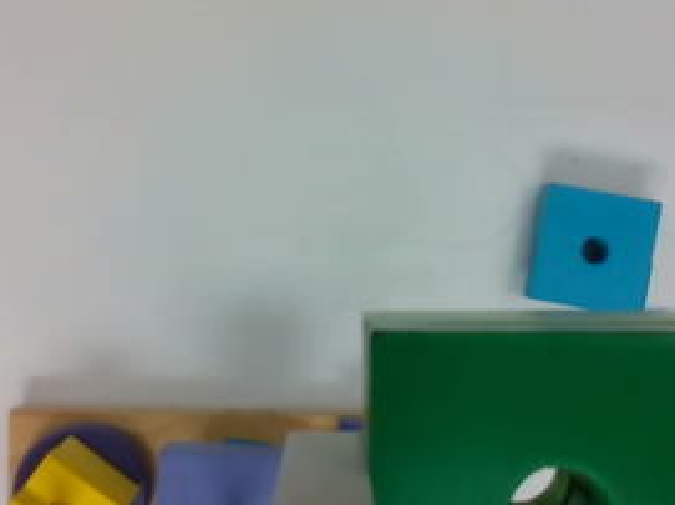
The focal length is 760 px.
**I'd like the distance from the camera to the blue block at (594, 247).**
46.7 cm

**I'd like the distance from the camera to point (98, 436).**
44.0 cm

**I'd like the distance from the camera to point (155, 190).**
47.5 cm

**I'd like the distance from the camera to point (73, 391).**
47.7 cm

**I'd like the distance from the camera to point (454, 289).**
48.1 cm

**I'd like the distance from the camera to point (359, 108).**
47.7 cm

